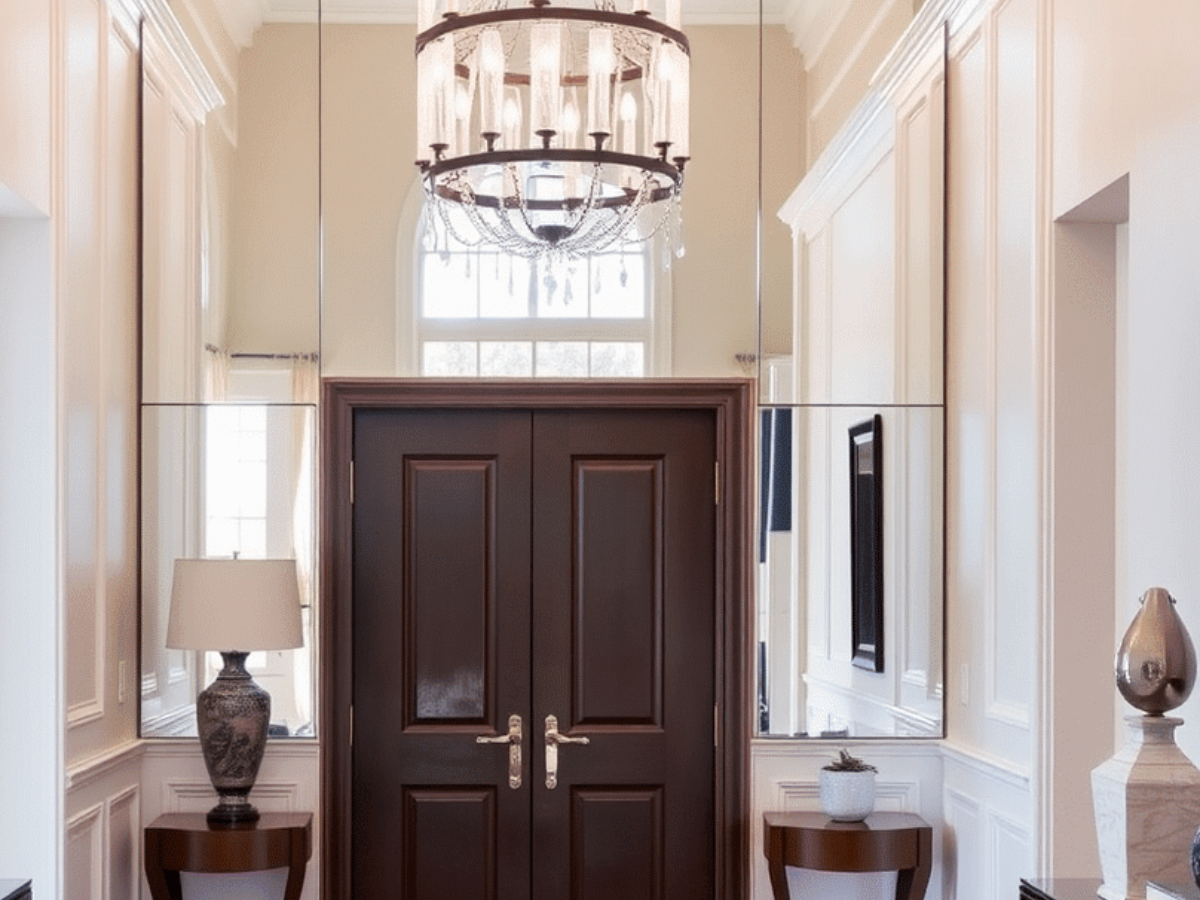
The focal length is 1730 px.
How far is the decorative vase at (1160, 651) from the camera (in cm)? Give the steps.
Endpoints: (1154, 587), (1154, 716)
Physical size ≈ 25.6 cm
Size in pixels = 716 - 587 = 129 px
Depth = focal length × physical size / size in pixels = 1730 × 25.6 / 129 = 343.3 cm
